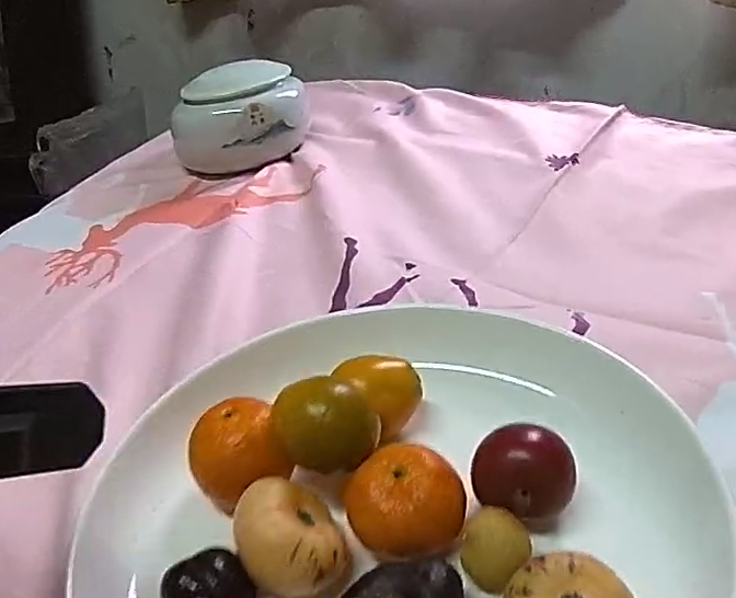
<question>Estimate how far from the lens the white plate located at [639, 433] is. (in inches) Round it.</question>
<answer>It's 10 in away.</answer>
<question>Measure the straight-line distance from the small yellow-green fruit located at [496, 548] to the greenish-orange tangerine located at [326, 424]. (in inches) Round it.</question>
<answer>About 3 in.</answer>
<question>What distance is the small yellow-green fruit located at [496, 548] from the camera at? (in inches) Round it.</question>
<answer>Around 9 in.</answer>
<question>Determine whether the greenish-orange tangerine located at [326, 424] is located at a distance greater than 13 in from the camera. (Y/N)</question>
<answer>N</answer>
